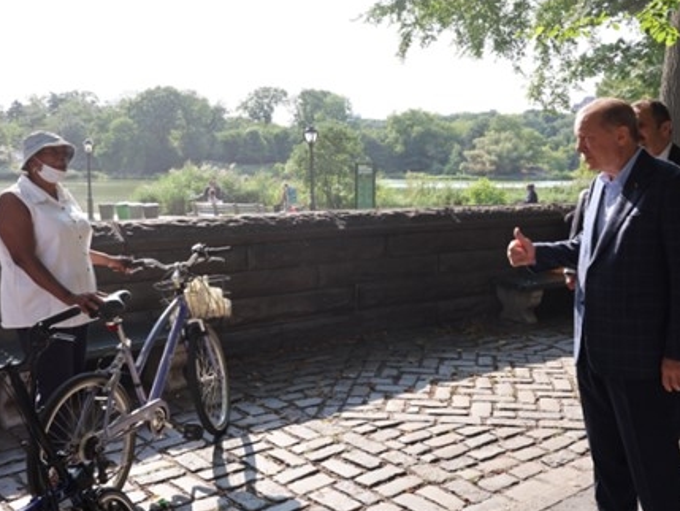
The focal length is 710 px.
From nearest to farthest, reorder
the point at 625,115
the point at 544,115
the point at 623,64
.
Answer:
1. the point at 625,115
2. the point at 623,64
3. the point at 544,115

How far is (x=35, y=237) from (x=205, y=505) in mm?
1647

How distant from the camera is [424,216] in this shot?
7.66m

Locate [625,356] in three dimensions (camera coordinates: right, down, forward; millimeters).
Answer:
(1067, 376, 2687)

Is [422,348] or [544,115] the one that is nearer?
[422,348]

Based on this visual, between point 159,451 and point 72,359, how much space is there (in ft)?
3.17

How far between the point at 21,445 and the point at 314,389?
2.16 m

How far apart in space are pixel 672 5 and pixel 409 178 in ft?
90.9

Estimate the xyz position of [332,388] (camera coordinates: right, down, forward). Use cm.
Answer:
(-6, 106, 572)

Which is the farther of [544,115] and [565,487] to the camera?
[544,115]

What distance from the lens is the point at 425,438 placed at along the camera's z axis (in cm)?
466

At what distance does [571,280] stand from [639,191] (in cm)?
106

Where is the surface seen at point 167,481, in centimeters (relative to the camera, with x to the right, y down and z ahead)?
(-97, 126, 401)

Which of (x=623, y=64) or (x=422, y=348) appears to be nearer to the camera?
(x=422, y=348)

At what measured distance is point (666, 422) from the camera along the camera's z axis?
2701mm

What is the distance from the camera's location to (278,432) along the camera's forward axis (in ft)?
15.6

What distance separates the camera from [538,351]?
692 centimetres

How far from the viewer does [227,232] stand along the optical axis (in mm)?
6326

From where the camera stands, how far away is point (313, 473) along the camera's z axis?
411cm

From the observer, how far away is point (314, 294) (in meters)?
7.00

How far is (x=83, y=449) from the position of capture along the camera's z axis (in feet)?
10.7

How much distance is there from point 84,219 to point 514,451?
2917mm

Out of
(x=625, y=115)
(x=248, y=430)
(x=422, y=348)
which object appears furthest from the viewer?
(x=422, y=348)
